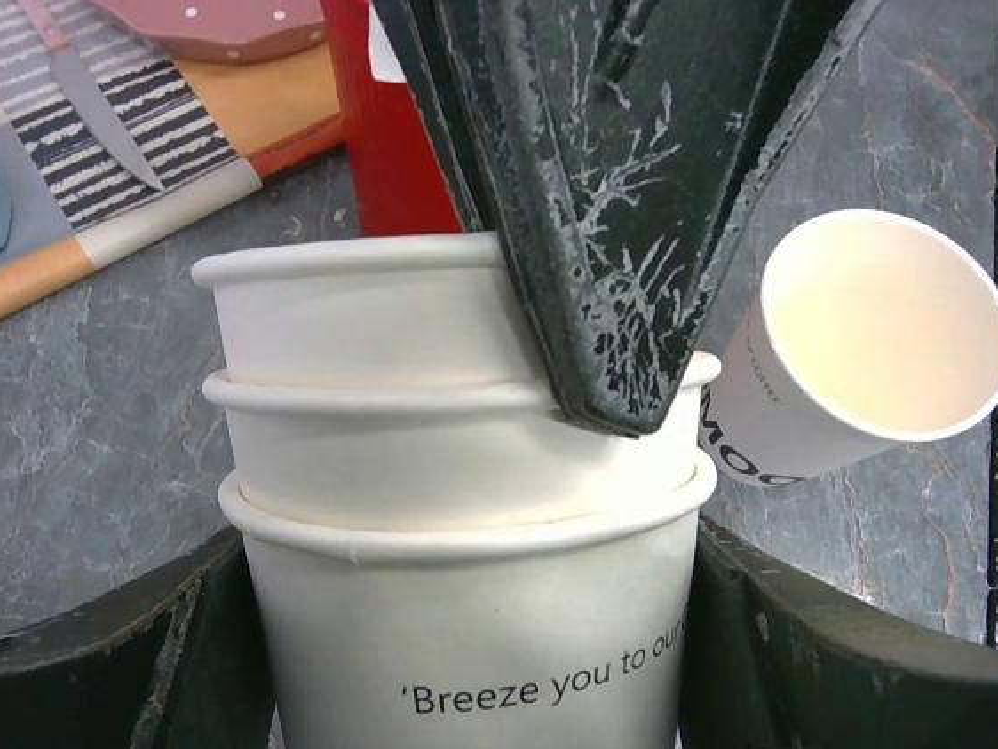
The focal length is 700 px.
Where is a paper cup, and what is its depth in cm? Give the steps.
Location: (874, 339)
Edge pixels: (809, 223), (876, 453)
Size in pixels = sqrt((876 - 809)**2 + (453 - 223)**2) = 240 px
Real size ~ 8.5 cm
Distance from the camera = focal length * real size / size in pixels = 700 * 8.5 / 240 = 24.8 cm
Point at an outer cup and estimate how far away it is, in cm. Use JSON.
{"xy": [480, 682], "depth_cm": 8.6}
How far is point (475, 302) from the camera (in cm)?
7.7
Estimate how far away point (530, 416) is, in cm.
8.0
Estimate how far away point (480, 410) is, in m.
0.078
